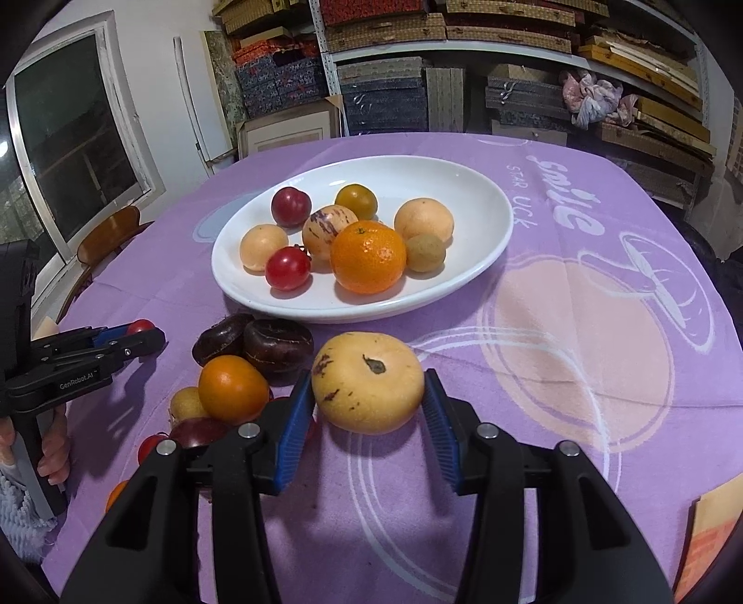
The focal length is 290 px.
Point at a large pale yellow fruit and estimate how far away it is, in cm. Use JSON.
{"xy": [367, 378], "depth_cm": 10.2}
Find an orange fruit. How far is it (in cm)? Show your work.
Pixel: (367, 254)
Opposite edges: (330, 257), (406, 257)
Apparent span = 406 − 330 = 76 px
Actual span ≈ 4.6 cm
Distance from the camera = focal length × actual span / apparent span = 290 × 4.6 / 76 = 17.6 cm
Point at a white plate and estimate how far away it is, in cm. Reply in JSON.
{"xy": [478, 204], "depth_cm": 23.1}
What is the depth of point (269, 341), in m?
0.143
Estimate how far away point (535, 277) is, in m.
0.187
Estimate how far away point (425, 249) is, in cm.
17.8
